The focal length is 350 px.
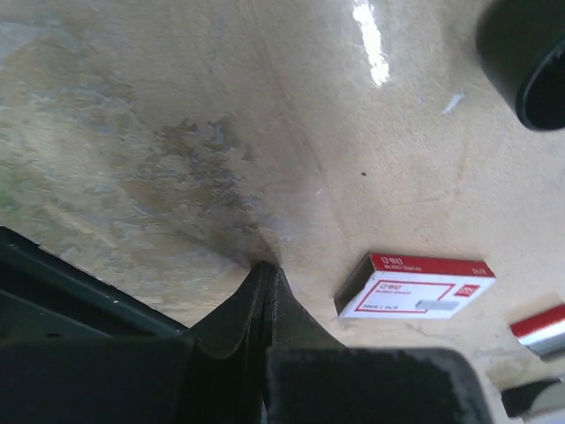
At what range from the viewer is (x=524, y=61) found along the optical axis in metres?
0.071

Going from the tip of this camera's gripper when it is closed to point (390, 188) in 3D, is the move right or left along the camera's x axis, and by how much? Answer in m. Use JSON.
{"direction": "right", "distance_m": 0.045}

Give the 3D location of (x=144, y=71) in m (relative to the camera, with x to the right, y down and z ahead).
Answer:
(-0.034, -0.034, 0.082)

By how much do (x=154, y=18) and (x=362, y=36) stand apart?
4.8cm

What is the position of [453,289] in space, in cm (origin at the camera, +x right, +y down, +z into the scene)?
(7.9, 3.6, 16.4)

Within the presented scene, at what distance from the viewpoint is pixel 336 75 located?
0.294 ft

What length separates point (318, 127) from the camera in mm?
101

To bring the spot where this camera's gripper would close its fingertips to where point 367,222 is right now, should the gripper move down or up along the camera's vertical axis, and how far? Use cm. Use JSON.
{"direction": "up", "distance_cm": 2.2}

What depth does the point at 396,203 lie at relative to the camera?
13.0cm

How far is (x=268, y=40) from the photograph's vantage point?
81 millimetres

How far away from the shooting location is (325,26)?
0.080m

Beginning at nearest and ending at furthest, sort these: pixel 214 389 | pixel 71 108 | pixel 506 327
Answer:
pixel 214 389 → pixel 71 108 → pixel 506 327

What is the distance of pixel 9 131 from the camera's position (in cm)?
8.7

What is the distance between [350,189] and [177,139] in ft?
0.196

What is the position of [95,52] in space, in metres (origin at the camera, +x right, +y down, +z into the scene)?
(-0.044, -0.037, 0.077)

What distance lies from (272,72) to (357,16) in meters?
0.024

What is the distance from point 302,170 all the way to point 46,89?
7.1cm

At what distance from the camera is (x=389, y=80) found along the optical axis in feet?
0.305

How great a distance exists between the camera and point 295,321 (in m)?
0.085

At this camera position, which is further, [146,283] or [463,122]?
[146,283]

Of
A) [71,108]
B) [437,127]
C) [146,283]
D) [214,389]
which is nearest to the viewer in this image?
[214,389]

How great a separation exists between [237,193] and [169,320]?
0.089 m

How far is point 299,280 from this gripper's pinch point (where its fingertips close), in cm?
1.8

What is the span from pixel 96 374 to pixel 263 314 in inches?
2.42

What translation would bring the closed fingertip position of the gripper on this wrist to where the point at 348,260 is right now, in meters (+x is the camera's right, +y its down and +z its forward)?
(0.035, -0.004, 0.005)

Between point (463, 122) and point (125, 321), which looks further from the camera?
point (125, 321)

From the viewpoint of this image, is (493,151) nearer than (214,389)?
No
